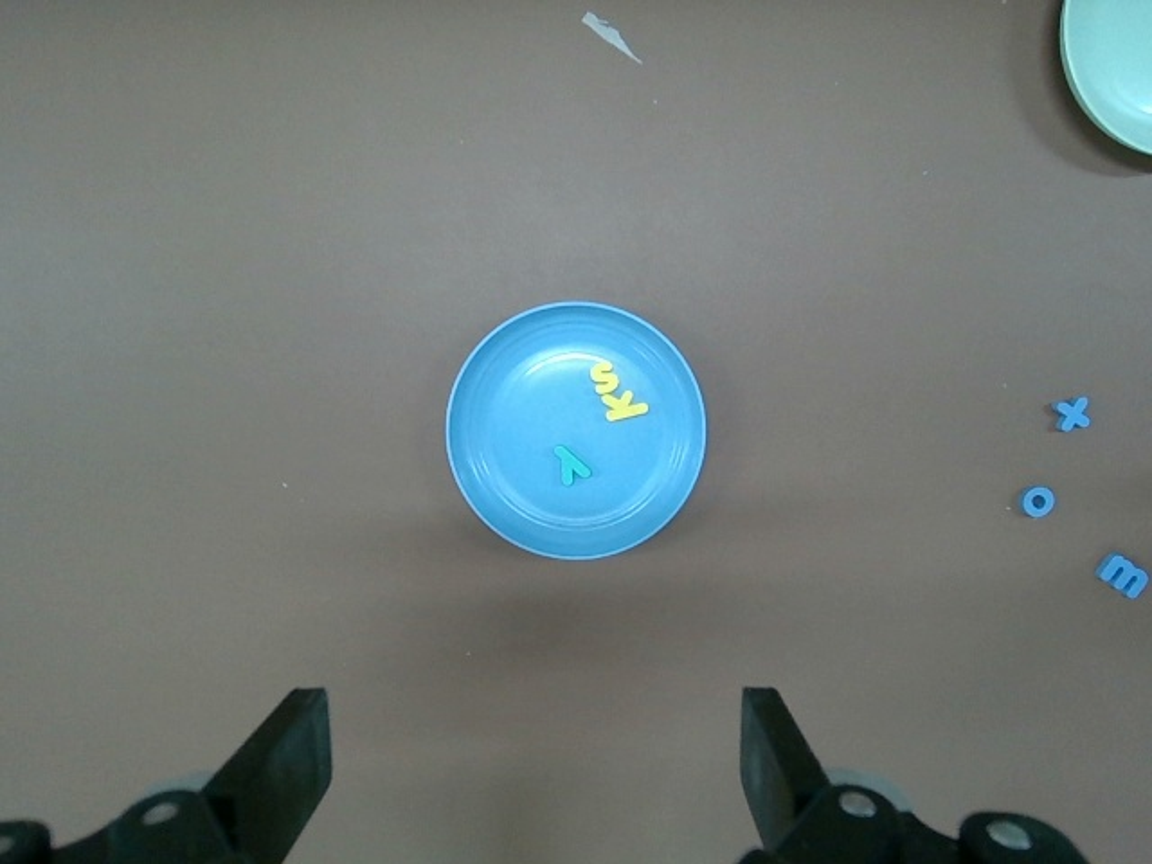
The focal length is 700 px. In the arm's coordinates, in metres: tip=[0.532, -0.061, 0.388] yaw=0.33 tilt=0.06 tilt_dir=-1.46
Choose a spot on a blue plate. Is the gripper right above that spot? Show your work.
Blue plate: at (578, 423)
Going straight down, the gripper lands at: (574, 448)
Offset right in the picture: about 0.003 m
Offset up in the picture: about 0.019 m
Picture right, in the arm's axes = (cos(yaw), sin(yaw)) = (cos(0.33), sin(0.33)) = (0.946, 0.324)
Picture up, in the arm's axes = (-sin(yaw), cos(yaw)) = (-0.324, 0.946)
Move = offset right * picture right + offset up * picture up = 0.003 * (0.946, 0.324) + 0.019 * (-0.324, 0.946) = (-0.003, 0.019) m
Goal = tip + move = (0.532, -0.061) + (-0.003, 0.019) = (0.529, -0.042) m
Length of the move = sqrt((-0.003)^2 + 0.019^2) = 0.019 m
Lined up (within 0.02 m)? 0.019 < 0.02, so yes
